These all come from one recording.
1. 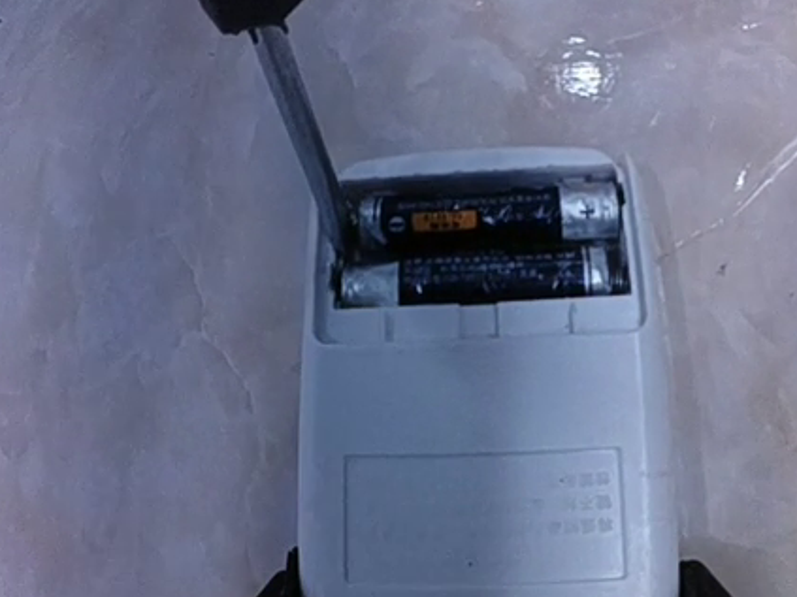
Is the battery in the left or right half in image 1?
right
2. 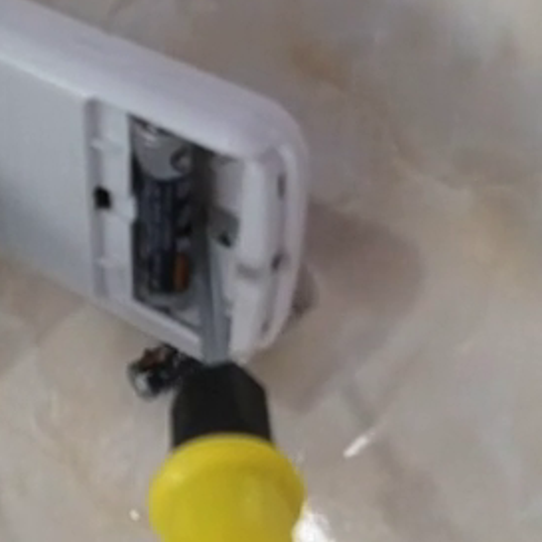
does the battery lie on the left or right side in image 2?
left
